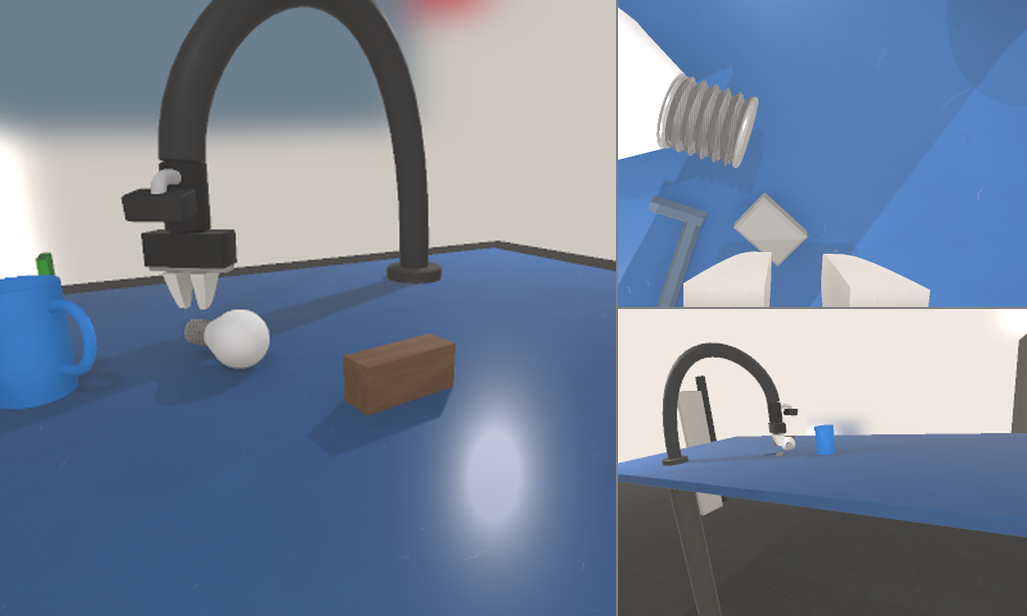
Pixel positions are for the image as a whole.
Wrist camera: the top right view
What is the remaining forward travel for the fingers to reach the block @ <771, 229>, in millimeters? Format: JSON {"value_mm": 30}
